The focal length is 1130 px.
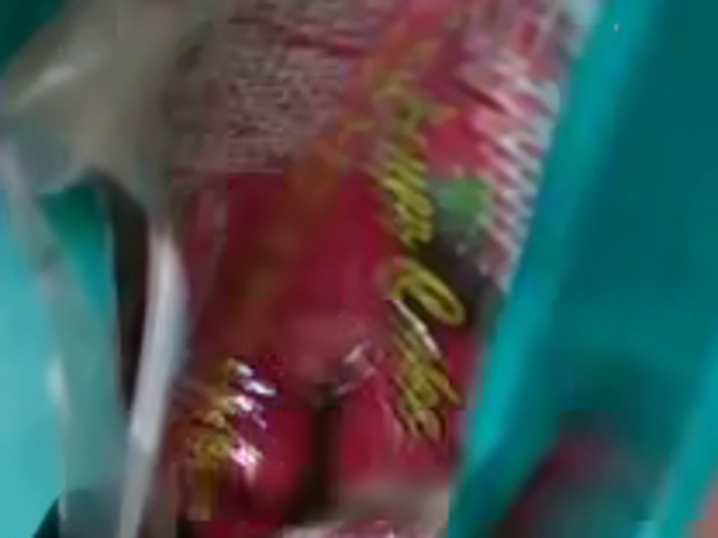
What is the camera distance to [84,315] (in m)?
0.12

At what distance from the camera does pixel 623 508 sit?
0.13 metres

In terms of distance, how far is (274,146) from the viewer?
104 millimetres

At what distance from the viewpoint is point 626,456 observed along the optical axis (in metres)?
0.13

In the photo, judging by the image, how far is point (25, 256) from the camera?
0.371 feet

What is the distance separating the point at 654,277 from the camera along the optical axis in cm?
12.3

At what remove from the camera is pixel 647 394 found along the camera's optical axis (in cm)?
12.6

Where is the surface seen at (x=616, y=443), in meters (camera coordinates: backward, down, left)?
(-0.129, 0.018, -0.026)

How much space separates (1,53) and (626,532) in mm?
82

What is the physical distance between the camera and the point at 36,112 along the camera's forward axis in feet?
0.34

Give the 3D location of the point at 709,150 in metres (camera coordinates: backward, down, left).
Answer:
(-0.117, -0.012, -0.033)

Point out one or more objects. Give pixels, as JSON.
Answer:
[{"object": "red-and-silver wrapper", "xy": [343, 218]}]
